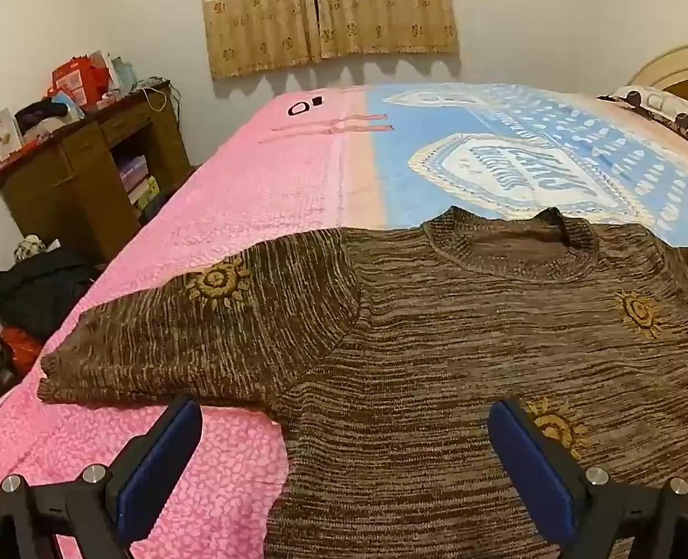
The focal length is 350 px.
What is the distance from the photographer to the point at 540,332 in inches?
8.11

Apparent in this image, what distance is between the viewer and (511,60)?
67.16 inches

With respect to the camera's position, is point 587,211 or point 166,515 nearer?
point 166,515

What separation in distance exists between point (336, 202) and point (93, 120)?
1.54 meters

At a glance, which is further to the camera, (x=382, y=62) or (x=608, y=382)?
(x=382, y=62)

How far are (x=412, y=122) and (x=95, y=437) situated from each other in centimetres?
72.0

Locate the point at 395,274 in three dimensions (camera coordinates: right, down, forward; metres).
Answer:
(0.040, -0.004, 0.266)

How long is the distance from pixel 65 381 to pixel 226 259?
0.565 feet

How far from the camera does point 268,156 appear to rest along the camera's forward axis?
1.858 feet

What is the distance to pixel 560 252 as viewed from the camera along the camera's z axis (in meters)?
0.27

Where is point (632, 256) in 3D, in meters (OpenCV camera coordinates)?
(0.274, -0.027, 0.245)

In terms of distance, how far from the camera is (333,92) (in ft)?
3.64

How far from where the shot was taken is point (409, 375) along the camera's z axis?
0.20m

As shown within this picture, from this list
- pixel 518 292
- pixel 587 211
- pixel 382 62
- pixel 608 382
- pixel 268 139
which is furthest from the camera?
pixel 382 62

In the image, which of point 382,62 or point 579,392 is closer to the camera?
point 579,392

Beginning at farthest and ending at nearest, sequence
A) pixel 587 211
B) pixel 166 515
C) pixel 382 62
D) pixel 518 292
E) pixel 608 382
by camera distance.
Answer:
pixel 382 62 → pixel 587 211 → pixel 518 292 → pixel 608 382 → pixel 166 515

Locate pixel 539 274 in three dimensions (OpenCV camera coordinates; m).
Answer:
(0.161, -0.006, 0.253)

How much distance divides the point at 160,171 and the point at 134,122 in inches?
16.26

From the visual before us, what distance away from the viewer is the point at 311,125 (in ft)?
2.35

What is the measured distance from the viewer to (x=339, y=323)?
0.753 feet

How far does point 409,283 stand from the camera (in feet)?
0.84

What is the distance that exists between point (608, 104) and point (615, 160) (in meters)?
0.92

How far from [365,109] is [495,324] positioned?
742mm
